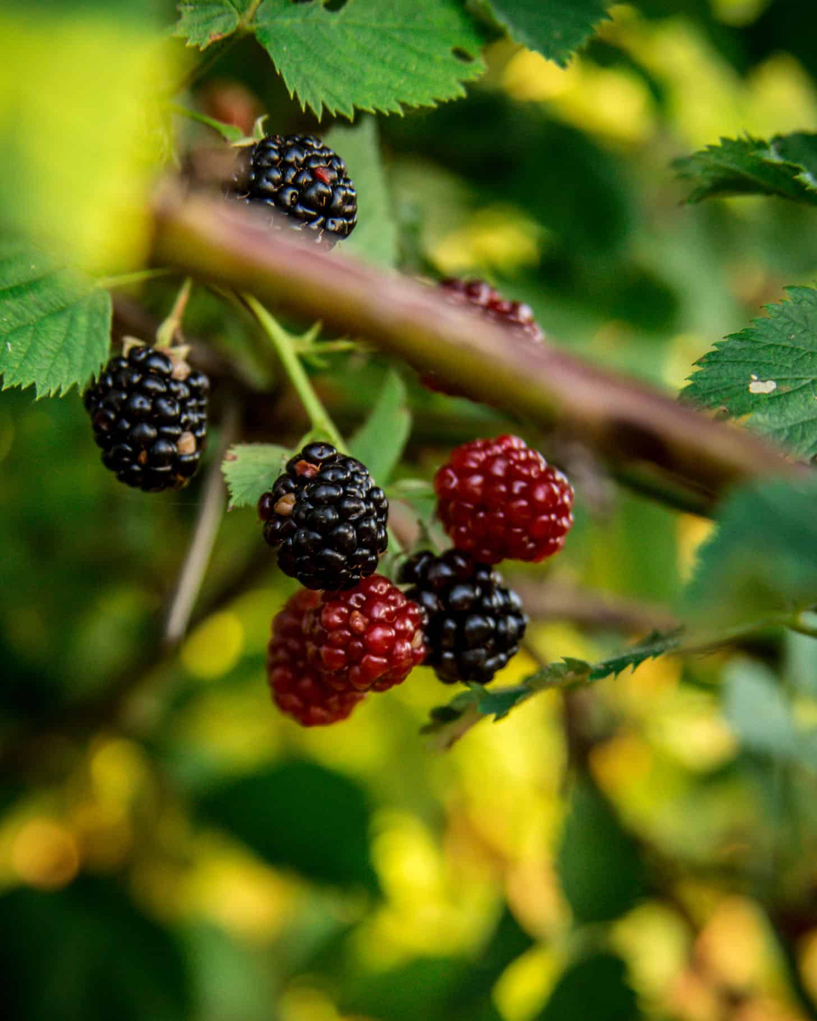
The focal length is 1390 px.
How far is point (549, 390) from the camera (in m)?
0.146
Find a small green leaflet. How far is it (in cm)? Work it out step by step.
Location: (546, 681)
Opposite edges: (422, 730), (679, 638)
Size in pixels = sqrt((679 - 422)^2 + (730 - 638)^2) = 273 px
Physical size ≈ 4.1 cm
Distance from the camera = focal length * physical size / size in pixels = 1390 * 4.1 / 273 = 20.9 cm
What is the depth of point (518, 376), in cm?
14.5
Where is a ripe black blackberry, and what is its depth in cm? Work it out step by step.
Location: (150, 418)
Opposite edges: (142, 344), (159, 491)
Size in pixels = sqrt((159 - 142)^2 + (491 - 344)^2) = 148 px
Physical size ≈ 2.3 cm
Distance from the camera = focal length * physical size / size in pixels = 1390 * 2.3 / 148 = 21.6 cm
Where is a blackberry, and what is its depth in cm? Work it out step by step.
Location: (325, 519)
Opposite edges: (310, 443), (340, 588)
Size in pixels = sqrt((340 - 310)^2 + (588 - 443)^2) = 148 px
Physical size ≈ 2.1 cm
Distance from the camera = focal length * physical size / size in pixels = 1390 * 2.1 / 148 = 19.7 cm
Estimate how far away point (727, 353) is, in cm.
21.0
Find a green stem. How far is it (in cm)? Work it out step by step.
Location: (296, 372)
Opposite edges: (249, 294), (341, 451)
Size in pixels = sqrt((341 - 249)^2 + (451 - 294)^2) = 182 px
Physical size ≈ 2.9 cm
Distance from the camera = focal length * physical size / size in pixels = 1390 * 2.9 / 182 = 22.1 cm
